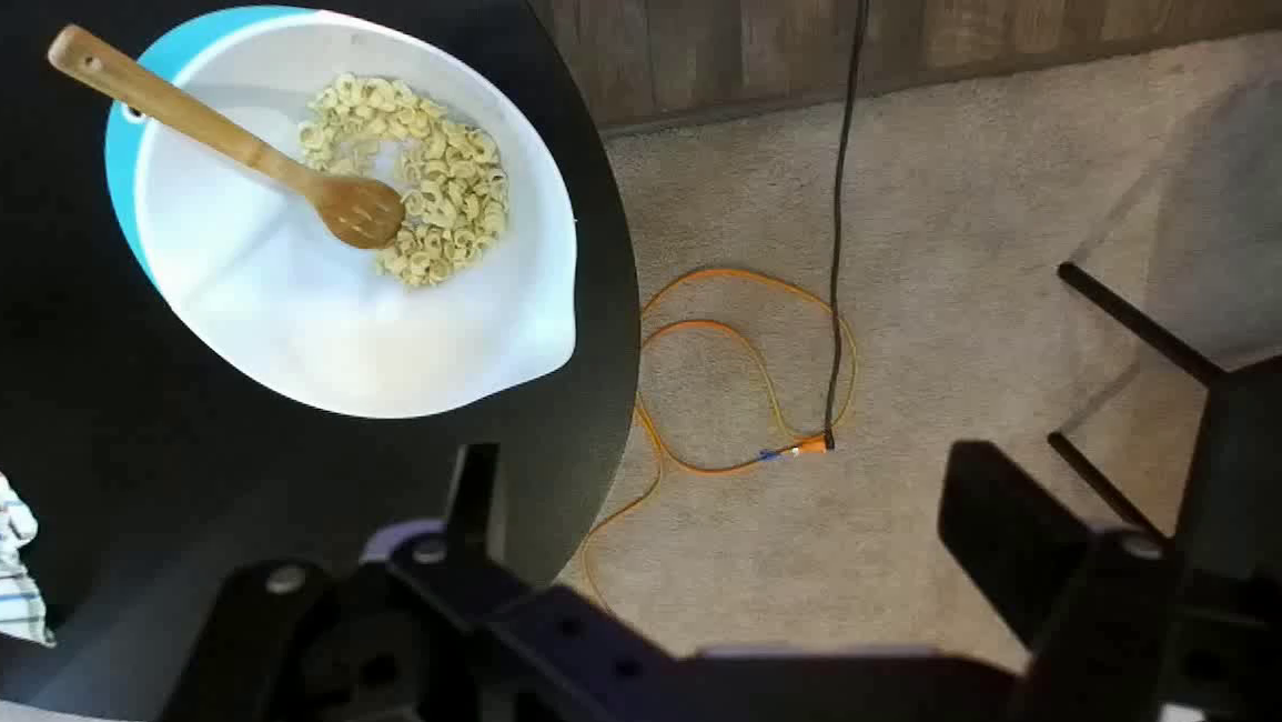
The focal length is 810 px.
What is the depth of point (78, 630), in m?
0.966
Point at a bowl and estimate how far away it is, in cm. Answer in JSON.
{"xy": [361, 346], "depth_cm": 66.1}
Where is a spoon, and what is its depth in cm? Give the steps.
Pixel: (229, 139)
Edge pixels: (49, 50), (397, 230)
Size in pixels = √((397 - 49)² + (230 - 50)²) = 392 px
True size ≈ 27.8 cm
Distance from the camera = focal length × true size / size in pixels = 810 × 27.8 / 392 = 57.4 cm
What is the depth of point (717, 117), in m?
1.402
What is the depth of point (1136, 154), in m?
1.455
